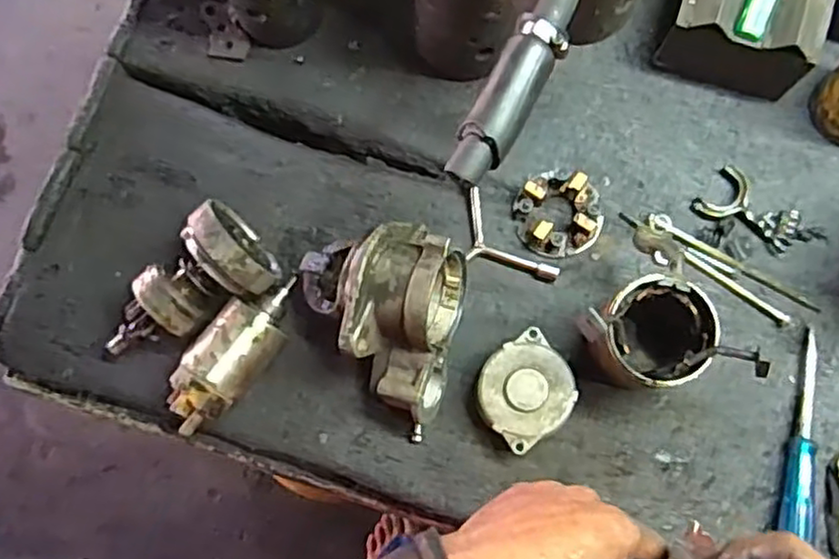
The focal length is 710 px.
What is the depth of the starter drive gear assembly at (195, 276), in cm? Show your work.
Endpoints: (105, 354), (252, 228)
True size ~ 15.4 cm
Size in the image = sqrt((252 - 105)**2 + (354 - 228)**2) = 194 px
Distance = focal length * true size / size in the image = 710 * 15.4 / 194 = 56.4 cm
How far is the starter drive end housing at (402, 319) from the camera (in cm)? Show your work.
Endpoints: (457, 248), (412, 442)
True size ~ 15.8 cm
Size in the image = sqrt((457 - 412)**2 + (442 - 248)**2) = 199 px
Distance = focal length * true size / size in the image = 710 * 15.8 / 199 = 56.4 cm
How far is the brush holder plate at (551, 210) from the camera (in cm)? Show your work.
Endpoints: (511, 215), (603, 215)
True size ~ 7.9 cm
Size in the image = 603 - 511 = 92 px
Distance = focal length * true size / size in the image = 710 * 7.9 / 92 = 61.0 cm
